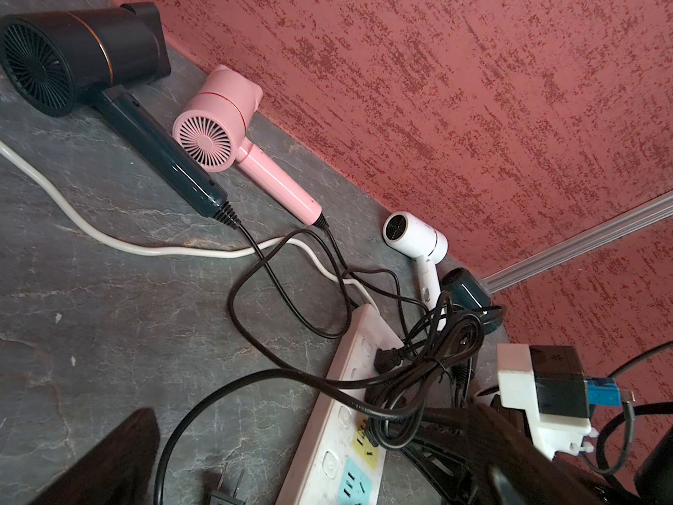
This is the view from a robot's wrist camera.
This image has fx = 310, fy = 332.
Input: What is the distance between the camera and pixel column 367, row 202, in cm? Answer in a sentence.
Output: From the viewpoint of this photo, pixel column 367, row 202 is 61.4 cm away.
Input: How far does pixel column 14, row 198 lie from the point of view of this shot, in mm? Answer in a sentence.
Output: Pixel column 14, row 198 lies at roughly 205 mm from the camera.
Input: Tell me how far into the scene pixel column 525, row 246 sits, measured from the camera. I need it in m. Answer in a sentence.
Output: From the viewpoint of this photo, pixel column 525, row 246 is 0.855 m away.
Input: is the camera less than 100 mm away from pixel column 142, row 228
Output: no
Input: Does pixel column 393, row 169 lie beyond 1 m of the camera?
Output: no
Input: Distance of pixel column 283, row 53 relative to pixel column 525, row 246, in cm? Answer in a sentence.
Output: The segment joining pixel column 525, row 246 and pixel column 283, row 53 has a length of 73.6 cm.
